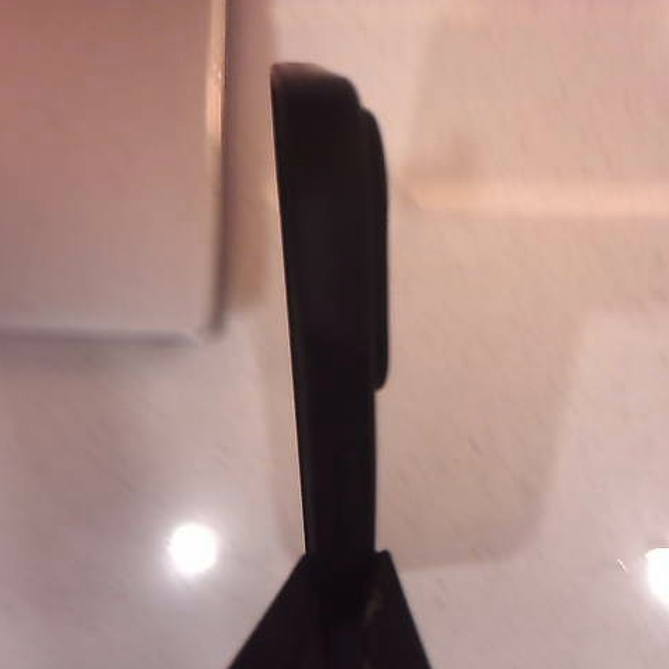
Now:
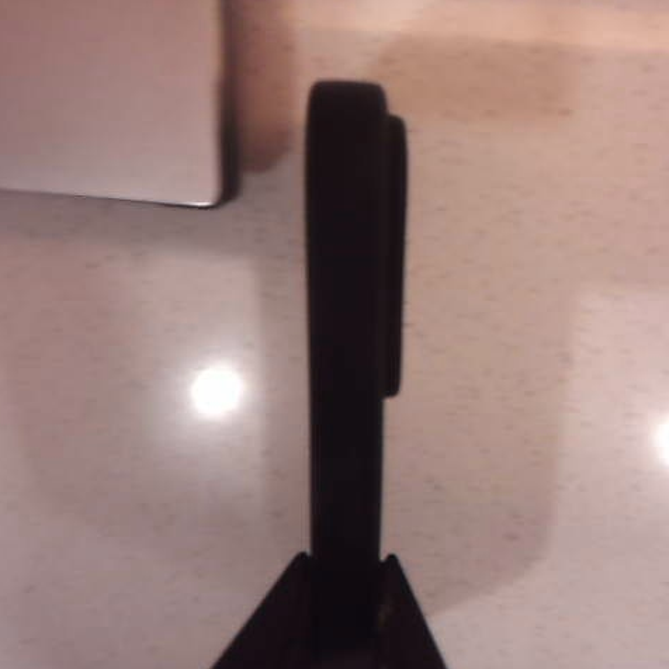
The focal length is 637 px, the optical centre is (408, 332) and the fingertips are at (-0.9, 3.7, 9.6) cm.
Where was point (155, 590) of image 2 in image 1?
out of view
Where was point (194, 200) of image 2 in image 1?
[188, 325]
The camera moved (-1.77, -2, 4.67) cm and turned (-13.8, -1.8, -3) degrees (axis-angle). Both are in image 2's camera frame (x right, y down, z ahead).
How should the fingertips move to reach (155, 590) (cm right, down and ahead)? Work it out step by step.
Match in image 1: out of view, so can't triangulate
Depth ≈ 20.0 cm
Right of the camera = (x - centre x) × depth / focal length = (155 - 408) × 20.0 / 637 = -7.9 cm
Down from the camera = (y - centre y) × depth / focal length = (590 - 332) × 20.0 / 637 = 8.1 cm
Offset = (right, down, depth) - fingertips = (-7.9, 8.1, 20.0) - (-0.9, 3.7, 9.6) = (-7.0, 4.4, 10.4) cm
Between the fingers? no
